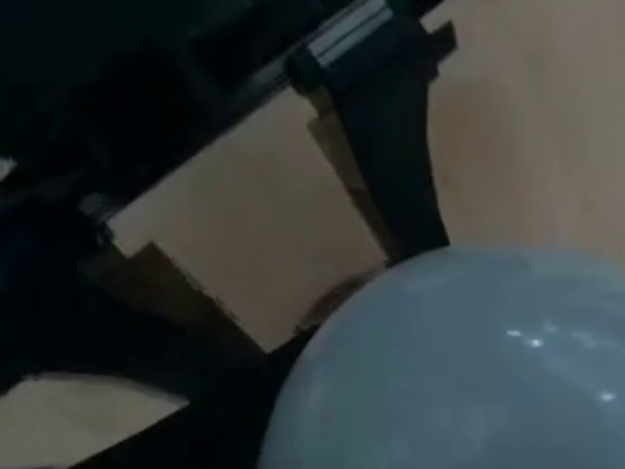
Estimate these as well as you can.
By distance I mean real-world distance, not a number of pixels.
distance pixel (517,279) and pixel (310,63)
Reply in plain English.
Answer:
approx 6.9 cm
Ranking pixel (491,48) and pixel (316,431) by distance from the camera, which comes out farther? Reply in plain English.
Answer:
Pixel (491,48) lies farther out.
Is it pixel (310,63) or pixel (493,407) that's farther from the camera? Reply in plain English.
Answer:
Pixel (310,63) is more distant.
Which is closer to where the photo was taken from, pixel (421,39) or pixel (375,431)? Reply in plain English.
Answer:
Pixel (375,431) is the nearer one.
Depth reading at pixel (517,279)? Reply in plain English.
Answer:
It's about 6.5 cm away.
